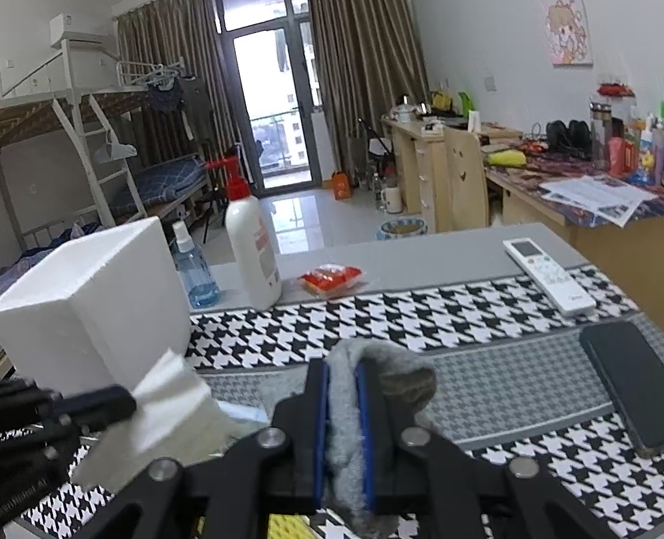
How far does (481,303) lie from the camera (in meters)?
0.395

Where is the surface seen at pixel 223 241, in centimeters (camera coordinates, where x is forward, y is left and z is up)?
(296.7, 93.8, 24.7)

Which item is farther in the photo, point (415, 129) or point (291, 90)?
point (291, 90)

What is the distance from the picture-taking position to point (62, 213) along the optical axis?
2390 millimetres

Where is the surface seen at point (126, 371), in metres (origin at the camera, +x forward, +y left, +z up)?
(0.262, 0.180, -0.087)

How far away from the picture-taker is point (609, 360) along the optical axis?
0.250 meters

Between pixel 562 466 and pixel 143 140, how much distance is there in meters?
4.459

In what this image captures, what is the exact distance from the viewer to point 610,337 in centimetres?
27.3

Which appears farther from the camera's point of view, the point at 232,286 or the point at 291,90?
the point at 291,90

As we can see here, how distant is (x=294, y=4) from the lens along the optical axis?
310.0cm

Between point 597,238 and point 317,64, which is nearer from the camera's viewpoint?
point 597,238

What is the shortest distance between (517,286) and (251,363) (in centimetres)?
33.8

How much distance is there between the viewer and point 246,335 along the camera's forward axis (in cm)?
42.3

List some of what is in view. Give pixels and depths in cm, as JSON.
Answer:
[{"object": "grey cloth", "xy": [346, 385], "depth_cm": 10.0}, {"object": "houndstooth mat", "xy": [515, 312], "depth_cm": 36.6}]

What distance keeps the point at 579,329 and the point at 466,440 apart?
0.194m

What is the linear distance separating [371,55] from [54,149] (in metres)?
3.209

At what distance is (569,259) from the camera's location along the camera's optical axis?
0.441 m

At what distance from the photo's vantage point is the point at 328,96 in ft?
11.182
